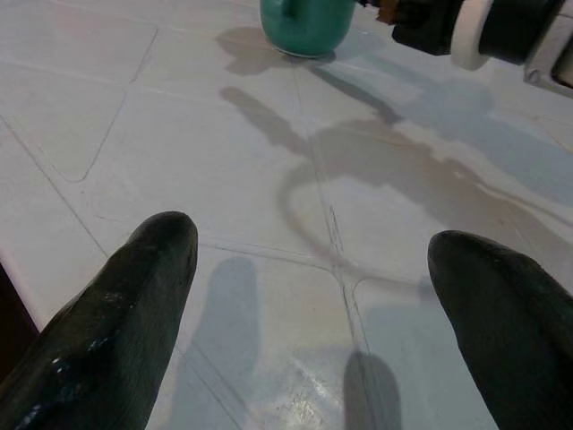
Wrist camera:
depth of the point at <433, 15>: 0.217 m.
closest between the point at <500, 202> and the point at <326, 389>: The point at <326, 389>.
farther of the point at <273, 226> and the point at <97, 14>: The point at <97, 14>.
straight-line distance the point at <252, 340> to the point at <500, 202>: 0.169 m.
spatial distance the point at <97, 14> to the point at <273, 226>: 0.255 m.
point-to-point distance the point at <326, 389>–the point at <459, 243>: 0.064 m.
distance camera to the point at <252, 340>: 0.124 m.
